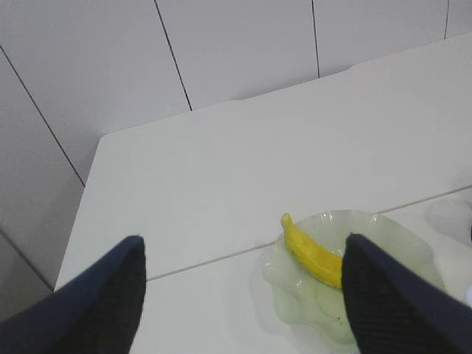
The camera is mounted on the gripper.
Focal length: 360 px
If the banana were pushed a little toward the left edge of the frame, would it get farther from the centre?
(A) no
(B) yes
A
Relative to the banana, does the gripper go toward or away from it when sliding slightly right in the camera's view?
(A) away from
(B) toward
B
